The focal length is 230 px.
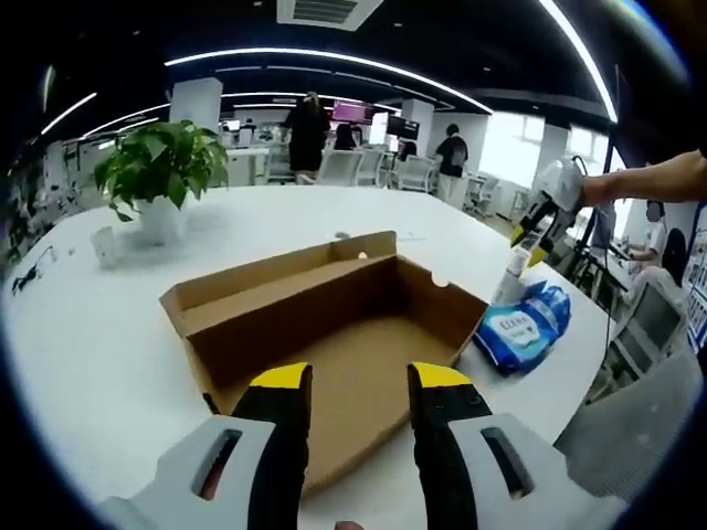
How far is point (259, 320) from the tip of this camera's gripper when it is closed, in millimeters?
145

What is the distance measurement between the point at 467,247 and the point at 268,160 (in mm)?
2825

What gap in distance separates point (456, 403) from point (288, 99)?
23.498ft

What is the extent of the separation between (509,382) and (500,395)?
3.1 cm

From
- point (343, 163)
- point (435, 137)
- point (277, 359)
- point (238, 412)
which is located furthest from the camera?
point (435, 137)

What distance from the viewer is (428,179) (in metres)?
3.245

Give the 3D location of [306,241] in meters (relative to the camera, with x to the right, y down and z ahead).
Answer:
(-0.129, -0.051, 0.532)

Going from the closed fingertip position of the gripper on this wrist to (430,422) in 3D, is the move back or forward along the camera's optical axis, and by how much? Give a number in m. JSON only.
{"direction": "back", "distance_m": 0.063}

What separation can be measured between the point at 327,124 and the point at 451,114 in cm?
505.1

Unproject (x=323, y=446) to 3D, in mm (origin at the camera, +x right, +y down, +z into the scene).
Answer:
(-36, 172, 166)

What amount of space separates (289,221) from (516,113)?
6.060 m

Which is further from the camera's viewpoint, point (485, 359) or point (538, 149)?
point (538, 149)

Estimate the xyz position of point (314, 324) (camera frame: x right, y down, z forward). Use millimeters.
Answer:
(-60, 77, 283)

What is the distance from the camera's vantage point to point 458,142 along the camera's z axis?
9.963ft

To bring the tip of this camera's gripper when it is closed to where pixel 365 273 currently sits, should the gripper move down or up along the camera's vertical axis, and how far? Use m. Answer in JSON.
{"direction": "up", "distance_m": 0.037}

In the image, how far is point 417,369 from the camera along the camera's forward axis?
10.0 cm

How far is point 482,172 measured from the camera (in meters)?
4.820

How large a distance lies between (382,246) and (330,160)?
1.897 meters

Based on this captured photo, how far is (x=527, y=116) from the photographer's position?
352.4 centimetres

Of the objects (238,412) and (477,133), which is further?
(477,133)

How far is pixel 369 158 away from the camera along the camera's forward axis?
2633 mm

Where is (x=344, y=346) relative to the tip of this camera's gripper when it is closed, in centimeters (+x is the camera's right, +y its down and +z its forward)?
(-2.0, 5.6, 16.1)

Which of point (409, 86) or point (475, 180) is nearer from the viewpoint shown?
point (475, 180)

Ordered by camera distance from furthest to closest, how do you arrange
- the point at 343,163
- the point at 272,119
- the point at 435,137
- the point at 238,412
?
the point at 435,137, the point at 272,119, the point at 343,163, the point at 238,412

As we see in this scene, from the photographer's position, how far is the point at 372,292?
33.4 centimetres

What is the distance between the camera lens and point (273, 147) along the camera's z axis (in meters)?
2.598

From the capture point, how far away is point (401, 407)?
8.43 inches
